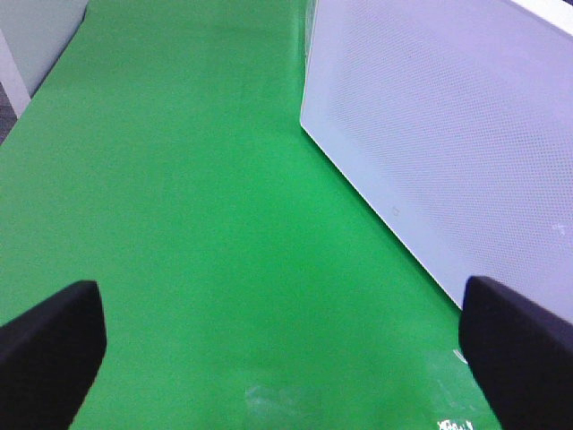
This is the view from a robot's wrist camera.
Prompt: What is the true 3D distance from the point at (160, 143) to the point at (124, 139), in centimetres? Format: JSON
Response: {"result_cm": 4.4}

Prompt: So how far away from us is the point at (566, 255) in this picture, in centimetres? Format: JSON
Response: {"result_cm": 28.9}

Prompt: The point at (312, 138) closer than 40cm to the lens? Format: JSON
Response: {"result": false}

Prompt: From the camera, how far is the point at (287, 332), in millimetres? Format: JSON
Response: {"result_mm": 380}

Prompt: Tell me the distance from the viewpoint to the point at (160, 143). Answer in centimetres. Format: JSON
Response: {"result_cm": 52.8}

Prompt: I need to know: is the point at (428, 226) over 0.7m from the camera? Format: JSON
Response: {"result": false}

